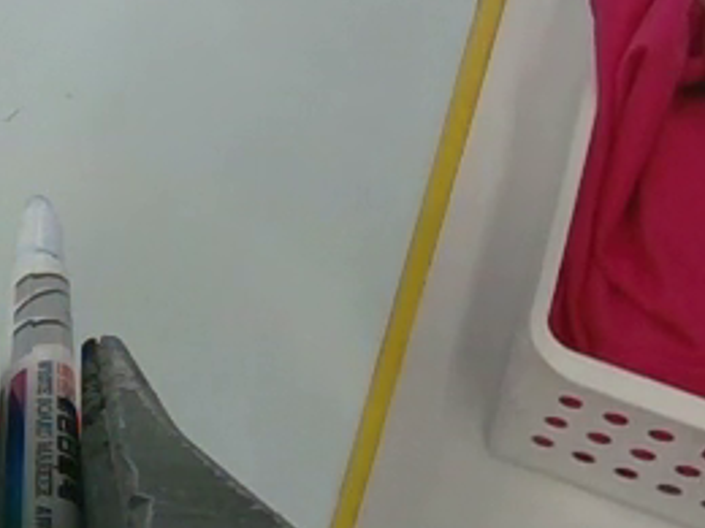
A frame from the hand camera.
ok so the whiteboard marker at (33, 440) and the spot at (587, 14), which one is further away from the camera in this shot spot at (587, 14)
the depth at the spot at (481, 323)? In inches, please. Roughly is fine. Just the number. 20
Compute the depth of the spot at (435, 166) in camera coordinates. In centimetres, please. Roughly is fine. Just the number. 30
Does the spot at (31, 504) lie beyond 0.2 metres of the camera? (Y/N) N
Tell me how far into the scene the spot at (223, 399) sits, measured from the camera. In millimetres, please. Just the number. 320
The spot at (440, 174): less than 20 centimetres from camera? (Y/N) N
